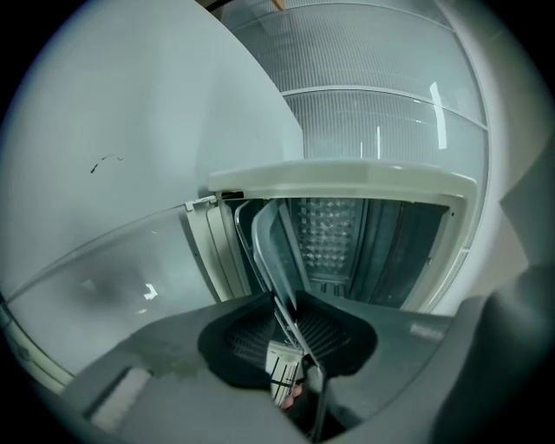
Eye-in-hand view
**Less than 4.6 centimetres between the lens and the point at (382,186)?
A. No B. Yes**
A

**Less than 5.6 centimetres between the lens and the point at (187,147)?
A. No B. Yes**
A

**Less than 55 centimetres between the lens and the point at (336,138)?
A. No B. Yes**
A

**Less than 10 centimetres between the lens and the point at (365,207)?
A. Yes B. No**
B

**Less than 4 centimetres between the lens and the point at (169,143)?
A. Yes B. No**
B

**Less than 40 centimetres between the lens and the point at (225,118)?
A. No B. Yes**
B

